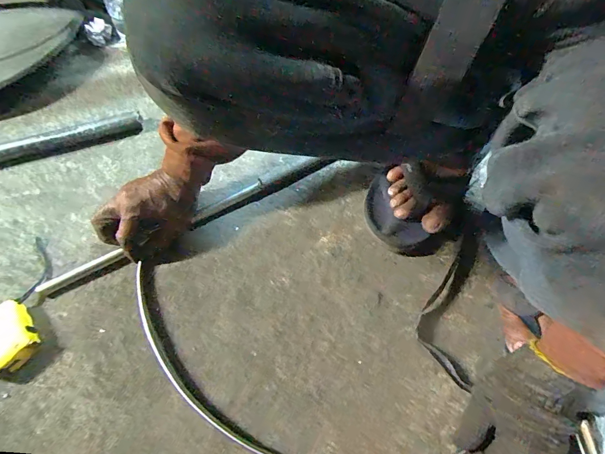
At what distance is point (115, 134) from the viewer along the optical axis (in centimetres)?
56.9

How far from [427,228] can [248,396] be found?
0.293 m

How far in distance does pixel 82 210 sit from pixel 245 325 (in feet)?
0.946

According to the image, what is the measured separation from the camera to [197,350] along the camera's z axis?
421 millimetres

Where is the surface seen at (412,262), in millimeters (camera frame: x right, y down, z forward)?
(147, 47, 472)

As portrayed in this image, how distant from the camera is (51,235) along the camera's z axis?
1.632 feet

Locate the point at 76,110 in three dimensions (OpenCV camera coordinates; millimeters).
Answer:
(-356, -184, 587)

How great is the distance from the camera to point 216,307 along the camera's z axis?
44.6cm

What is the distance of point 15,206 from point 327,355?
1.556ft

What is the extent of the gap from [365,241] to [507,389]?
0.747ft

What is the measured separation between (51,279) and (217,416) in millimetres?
263

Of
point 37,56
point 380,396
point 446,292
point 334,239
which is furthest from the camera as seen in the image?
point 37,56

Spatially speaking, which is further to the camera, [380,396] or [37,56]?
[37,56]

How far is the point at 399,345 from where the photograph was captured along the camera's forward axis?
1.387 feet

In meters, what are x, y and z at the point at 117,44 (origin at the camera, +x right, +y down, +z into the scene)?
(-0.331, -0.327, 0.664)

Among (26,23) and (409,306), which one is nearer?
(409,306)

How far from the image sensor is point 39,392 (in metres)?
0.405

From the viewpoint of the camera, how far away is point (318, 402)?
39.2 cm

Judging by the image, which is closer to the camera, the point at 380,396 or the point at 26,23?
the point at 380,396

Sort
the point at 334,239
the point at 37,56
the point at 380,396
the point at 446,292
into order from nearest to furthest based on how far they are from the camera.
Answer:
1. the point at 380,396
2. the point at 446,292
3. the point at 334,239
4. the point at 37,56

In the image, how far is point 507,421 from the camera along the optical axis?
30.9cm

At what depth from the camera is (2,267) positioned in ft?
1.559
